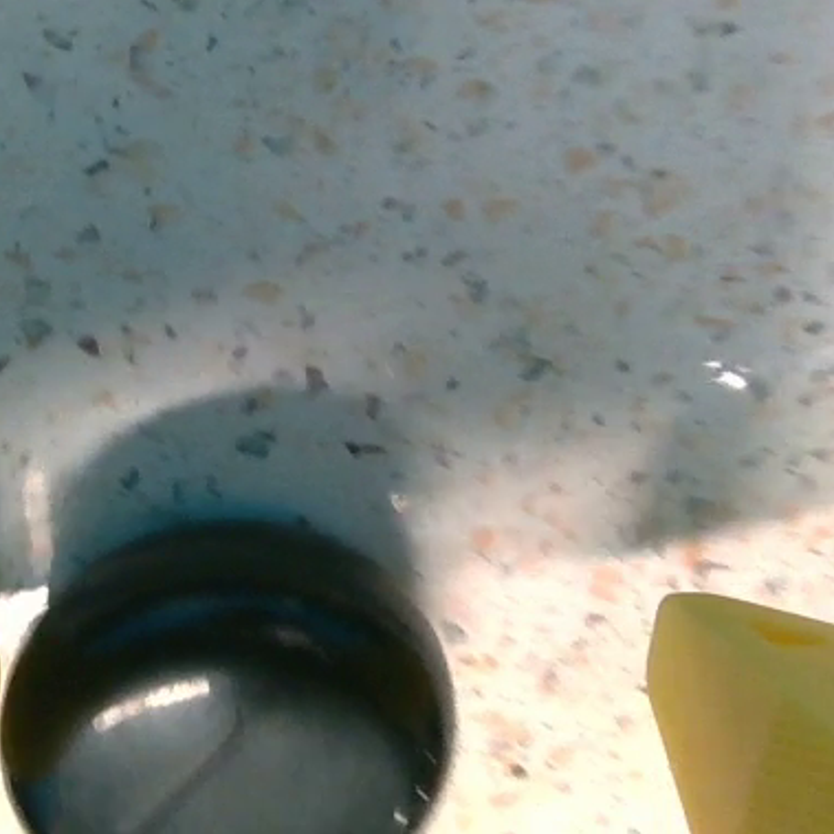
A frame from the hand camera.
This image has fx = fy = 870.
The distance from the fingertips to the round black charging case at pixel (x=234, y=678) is 0.013 meters.
